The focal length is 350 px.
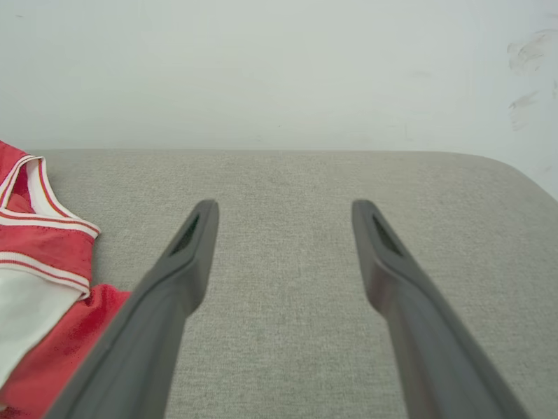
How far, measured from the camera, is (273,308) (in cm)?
25.3

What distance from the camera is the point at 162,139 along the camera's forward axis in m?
0.63

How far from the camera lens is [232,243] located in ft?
0.99

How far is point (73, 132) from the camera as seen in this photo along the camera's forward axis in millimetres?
623

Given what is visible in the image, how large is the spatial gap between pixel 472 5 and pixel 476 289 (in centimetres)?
46.7

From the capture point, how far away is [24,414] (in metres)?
0.18

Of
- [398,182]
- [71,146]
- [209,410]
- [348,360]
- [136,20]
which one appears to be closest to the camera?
[209,410]

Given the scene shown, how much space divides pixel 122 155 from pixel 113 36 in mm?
220

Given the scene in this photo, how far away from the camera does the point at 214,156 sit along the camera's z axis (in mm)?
454

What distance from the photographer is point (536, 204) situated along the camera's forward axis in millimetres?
388

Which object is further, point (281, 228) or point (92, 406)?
point (281, 228)

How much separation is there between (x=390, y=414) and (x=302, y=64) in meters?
0.50

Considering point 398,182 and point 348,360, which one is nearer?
point 348,360

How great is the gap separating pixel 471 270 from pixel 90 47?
24.22 inches

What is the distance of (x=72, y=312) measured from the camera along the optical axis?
0.700 ft

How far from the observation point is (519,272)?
29.2 centimetres

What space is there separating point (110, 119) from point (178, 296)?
24.65 inches

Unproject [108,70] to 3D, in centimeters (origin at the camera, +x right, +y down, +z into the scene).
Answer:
(-28.6, -23.3, 55.9)

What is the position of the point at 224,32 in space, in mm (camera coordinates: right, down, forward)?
(-86, -279, 525)

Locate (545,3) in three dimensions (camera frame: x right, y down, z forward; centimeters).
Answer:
(42.1, -32.5, 50.3)

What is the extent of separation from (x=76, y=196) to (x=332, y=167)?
0.955 feet

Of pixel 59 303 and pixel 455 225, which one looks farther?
pixel 455 225

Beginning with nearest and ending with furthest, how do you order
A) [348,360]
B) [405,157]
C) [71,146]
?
1. [348,360]
2. [405,157]
3. [71,146]
